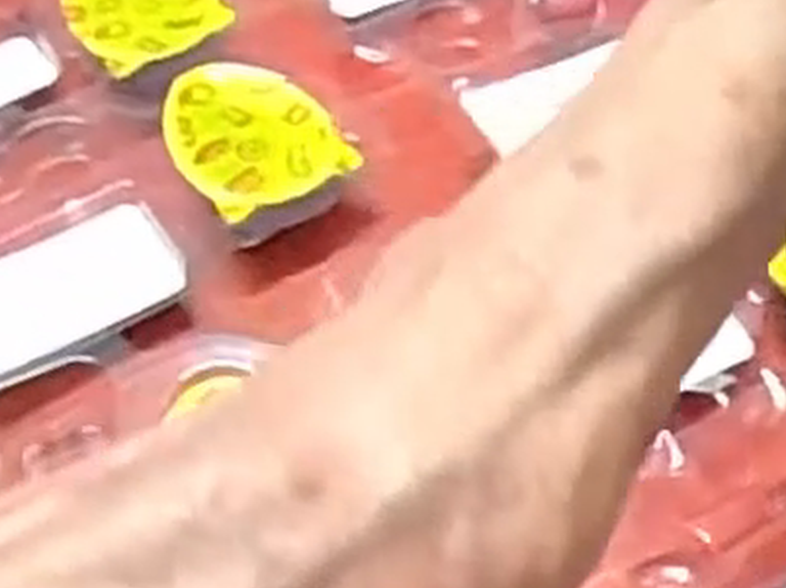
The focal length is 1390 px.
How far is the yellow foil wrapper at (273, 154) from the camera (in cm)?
35.3
